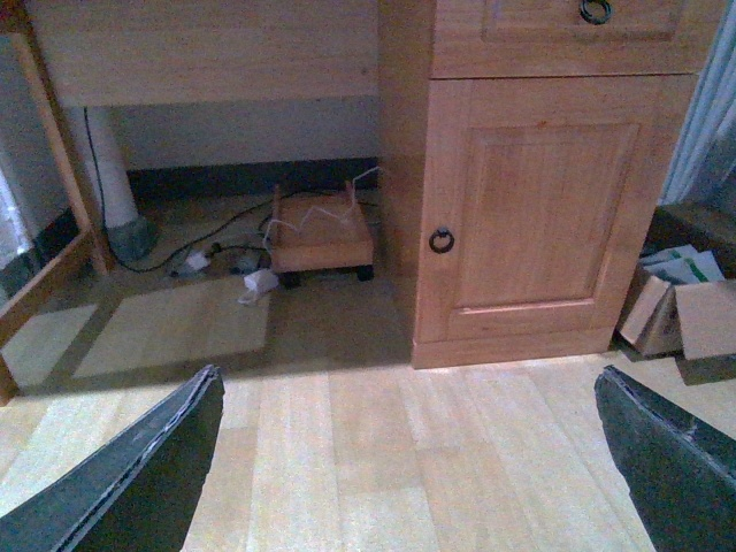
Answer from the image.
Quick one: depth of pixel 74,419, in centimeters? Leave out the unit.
80.2

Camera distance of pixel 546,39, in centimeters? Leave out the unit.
63.6

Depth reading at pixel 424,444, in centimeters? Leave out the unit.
75.5

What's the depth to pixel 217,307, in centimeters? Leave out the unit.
111.7

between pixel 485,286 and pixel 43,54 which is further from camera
pixel 43,54

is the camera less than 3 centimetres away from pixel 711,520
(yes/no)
No

